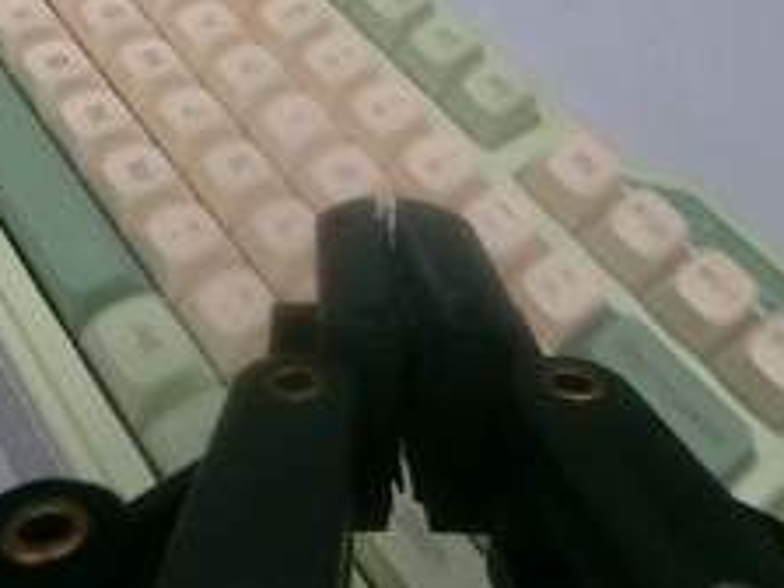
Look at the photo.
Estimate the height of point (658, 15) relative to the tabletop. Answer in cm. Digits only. 0.0
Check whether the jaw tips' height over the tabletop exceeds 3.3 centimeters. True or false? True.
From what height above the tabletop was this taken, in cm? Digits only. 15.6
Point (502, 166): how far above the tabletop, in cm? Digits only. 2.9
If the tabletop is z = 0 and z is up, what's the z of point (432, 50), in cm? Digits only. 3.7
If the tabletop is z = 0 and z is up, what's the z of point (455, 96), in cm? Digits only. 3.4
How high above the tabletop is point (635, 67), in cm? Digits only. 0.0
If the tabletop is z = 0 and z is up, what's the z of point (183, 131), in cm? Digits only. 3.0
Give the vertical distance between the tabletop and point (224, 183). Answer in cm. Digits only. 3.0
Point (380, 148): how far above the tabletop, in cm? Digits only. 3.2
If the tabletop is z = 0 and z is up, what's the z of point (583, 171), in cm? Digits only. 3.8
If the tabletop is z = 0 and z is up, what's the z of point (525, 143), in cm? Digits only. 3.0
